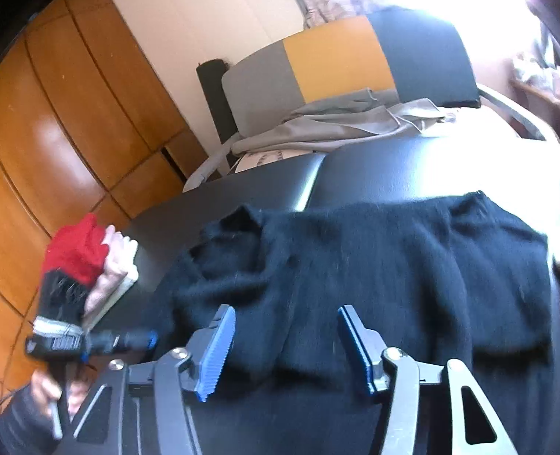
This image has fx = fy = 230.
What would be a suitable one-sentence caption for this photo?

A dark garment lies spread on a black table in front of robotic grippers.

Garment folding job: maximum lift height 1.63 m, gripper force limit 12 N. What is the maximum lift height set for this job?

The maximum lift height is 1.63 m.

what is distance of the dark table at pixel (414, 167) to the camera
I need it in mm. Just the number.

285

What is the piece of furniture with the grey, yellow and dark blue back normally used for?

Sitting on

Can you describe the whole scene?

A dark piece of clothing is laid out on a black tabletop, with black and blue gripper fingers in the foreground. Behind the table is a chair with a grey, yellow and dark blue back, and more folded fabric lies near it. Wooden panels line the left side, where a hand is also partly visible next to another gripper.

